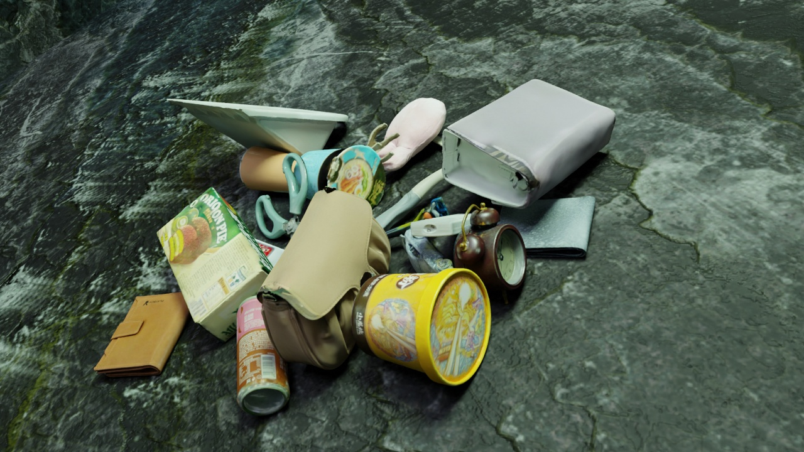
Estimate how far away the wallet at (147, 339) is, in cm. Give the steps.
Edges: (170, 293), (124, 376)
True size ≈ 13.5 cm
Size in the image = √((170 - 124)² + (376 - 293)²) = 95 px
Focal length ≈ 580 px
Depth = focal length · true size / size in the image = 580 · 13.5 / 95 = 82.4 cm
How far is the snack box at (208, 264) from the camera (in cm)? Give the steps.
Edges: (161, 228), (234, 333)
True size ≈ 18.5 cm
Size in the image = √((234 - 161)² + (333 - 228)²) = 128 px
Depth = focal length · true size / size in the image = 580 · 18.5 / 128 = 83.8 cm
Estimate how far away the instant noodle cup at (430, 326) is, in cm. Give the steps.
Edges: (352, 326), (491, 326)
True size ≈ 14.9 cm
Size in the image = 491 - 352 = 139 px
Depth = focal length · true size / size in the image = 580 · 14.9 / 139 = 62.2 cm
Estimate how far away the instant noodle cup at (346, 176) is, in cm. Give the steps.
Edges: (306, 175), (385, 175)
True size ≈ 12.2 cm
Size in the image = 385 - 306 = 79 px
Depth = focal length · true size / size in the image = 580 · 12.2 / 79 = 89.6 cm
